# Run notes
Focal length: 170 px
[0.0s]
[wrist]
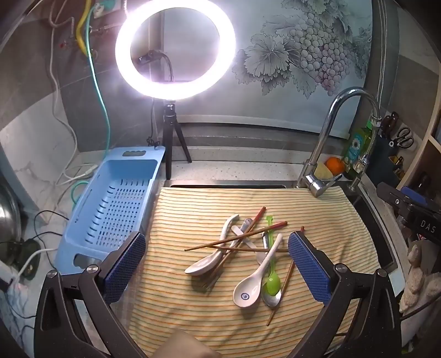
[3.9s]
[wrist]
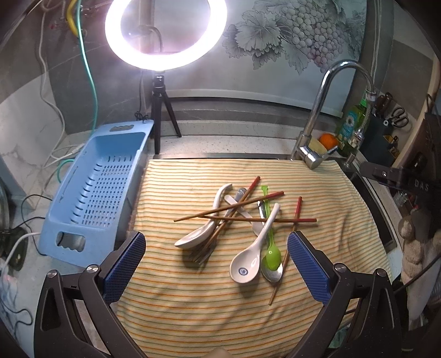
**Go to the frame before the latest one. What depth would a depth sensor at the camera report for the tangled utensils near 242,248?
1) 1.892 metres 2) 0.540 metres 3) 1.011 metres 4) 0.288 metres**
4

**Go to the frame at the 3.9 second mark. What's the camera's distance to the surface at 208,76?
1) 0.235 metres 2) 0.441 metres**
2

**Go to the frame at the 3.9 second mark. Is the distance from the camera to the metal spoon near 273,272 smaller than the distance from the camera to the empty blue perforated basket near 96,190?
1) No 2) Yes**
2

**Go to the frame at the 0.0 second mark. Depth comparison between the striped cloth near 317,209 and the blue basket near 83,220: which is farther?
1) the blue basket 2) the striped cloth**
2

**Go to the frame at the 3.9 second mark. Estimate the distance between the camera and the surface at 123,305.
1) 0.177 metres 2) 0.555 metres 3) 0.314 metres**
1

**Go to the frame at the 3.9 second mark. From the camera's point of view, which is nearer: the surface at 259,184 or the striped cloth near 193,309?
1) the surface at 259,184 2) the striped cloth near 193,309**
2

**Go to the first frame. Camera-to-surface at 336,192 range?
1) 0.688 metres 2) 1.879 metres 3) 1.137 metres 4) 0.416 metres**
4

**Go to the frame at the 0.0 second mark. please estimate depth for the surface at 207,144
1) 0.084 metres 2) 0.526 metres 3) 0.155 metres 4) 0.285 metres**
2

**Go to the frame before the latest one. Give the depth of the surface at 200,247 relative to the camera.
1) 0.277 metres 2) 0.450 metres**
1

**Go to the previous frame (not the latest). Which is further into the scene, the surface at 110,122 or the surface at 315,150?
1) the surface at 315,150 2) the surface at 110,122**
2

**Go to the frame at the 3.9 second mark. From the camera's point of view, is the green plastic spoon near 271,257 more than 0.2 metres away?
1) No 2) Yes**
2

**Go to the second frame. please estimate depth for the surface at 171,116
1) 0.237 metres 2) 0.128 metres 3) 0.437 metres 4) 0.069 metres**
3

